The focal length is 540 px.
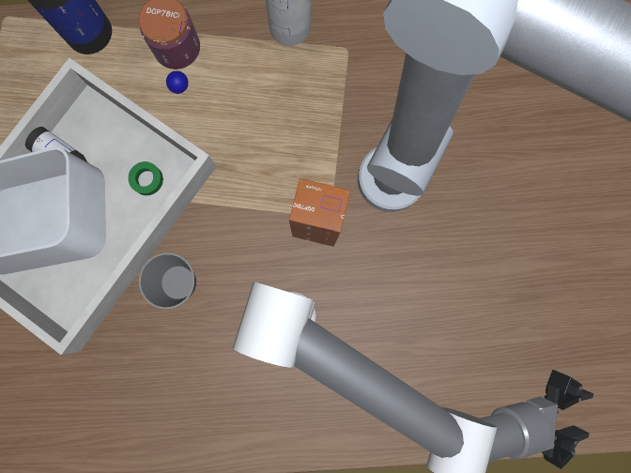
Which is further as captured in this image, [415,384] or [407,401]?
[415,384]

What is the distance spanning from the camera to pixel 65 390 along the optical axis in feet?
2.976

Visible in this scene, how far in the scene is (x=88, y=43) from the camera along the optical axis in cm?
94.6

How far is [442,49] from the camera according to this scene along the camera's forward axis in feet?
1.325

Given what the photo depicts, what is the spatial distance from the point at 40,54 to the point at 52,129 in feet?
0.492

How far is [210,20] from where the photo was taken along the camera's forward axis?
993mm

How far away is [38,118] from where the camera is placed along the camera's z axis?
2.963 ft

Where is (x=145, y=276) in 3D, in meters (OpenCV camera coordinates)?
(-0.278, 0.065, 0.865)

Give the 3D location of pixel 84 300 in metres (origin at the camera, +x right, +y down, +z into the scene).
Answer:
(-0.403, 0.113, 0.923)

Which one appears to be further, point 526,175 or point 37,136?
point 526,175

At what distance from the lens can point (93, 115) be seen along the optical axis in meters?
0.964

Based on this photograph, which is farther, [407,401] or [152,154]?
[152,154]

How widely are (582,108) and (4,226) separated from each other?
3.350ft

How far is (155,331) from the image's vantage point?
3.025ft

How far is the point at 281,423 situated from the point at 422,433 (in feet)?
1.293

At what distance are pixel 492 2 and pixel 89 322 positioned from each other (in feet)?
2.501

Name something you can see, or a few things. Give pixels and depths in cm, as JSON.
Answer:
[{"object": "jar", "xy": [169, 33], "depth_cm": 87.7}, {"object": "bin", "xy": [25, 213], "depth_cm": 87.3}, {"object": "cup", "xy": [166, 281], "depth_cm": 92.9}, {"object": "ball", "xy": [176, 82], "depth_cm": 93.7}]

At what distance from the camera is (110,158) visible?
37.58 inches
